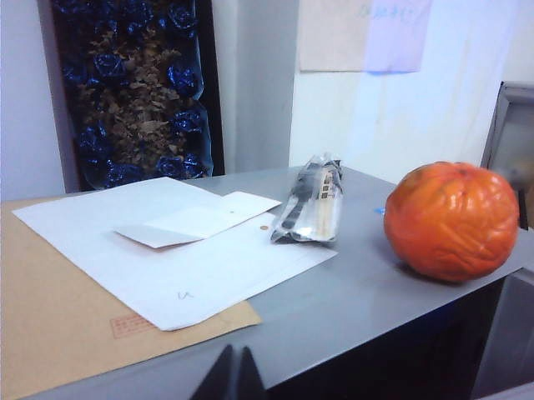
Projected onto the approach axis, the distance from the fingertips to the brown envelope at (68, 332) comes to 0.058 metres.
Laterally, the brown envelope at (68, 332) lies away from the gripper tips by 0.086 metres left.
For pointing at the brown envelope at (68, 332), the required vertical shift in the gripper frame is down.
